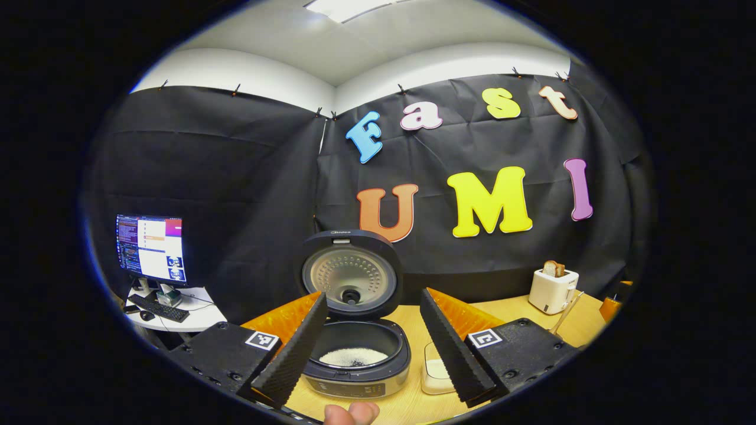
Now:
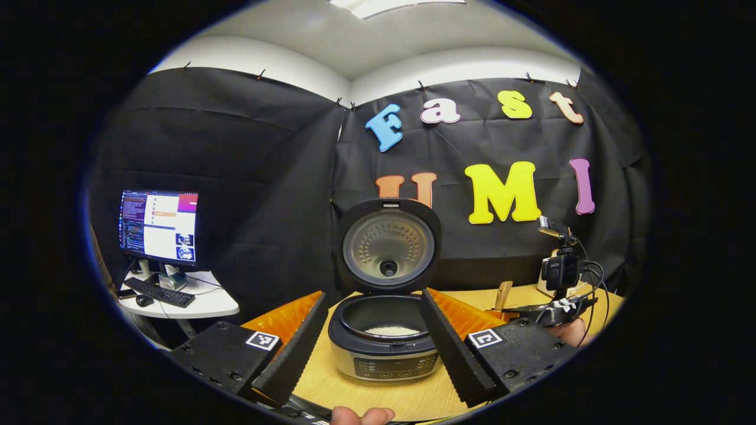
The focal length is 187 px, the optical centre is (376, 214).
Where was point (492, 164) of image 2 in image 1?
[477, 171]
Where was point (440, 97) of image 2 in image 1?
[421, 100]
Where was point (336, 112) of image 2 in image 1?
[317, 123]
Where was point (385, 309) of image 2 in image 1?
[351, 334]
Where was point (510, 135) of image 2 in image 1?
[497, 138]
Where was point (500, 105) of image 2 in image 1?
[485, 105]
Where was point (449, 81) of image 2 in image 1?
[431, 82]
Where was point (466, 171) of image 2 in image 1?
[449, 181]
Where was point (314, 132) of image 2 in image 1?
[294, 146]
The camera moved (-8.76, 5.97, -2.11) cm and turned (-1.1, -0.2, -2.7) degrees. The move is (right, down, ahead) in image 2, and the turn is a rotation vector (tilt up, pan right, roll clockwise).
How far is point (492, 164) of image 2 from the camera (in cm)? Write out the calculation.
Match in image 1: (477, 171)
Lens distortion: too large to triangulate
Depth: about 67.7 cm
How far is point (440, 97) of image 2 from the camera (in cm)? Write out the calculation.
Match in image 1: (421, 100)
Lens distortion: too large to triangulate
Depth: about 82.6 cm
